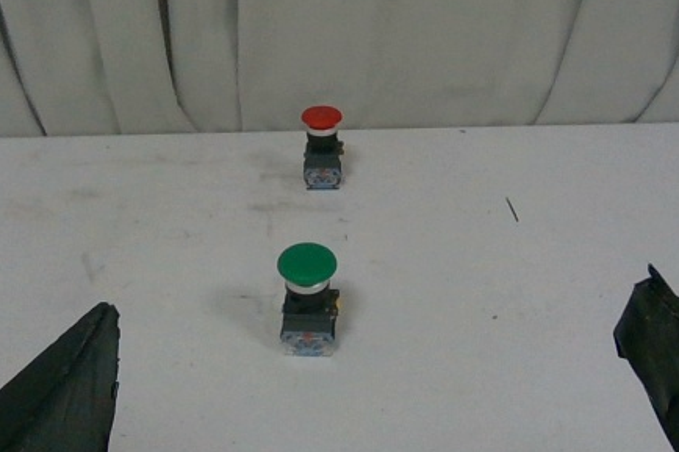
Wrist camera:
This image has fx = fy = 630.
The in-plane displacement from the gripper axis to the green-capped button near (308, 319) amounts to 0.2 centimeters to the left and 22.1 centimeters down.
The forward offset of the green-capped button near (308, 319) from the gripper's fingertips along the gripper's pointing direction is 22.6 centimeters.
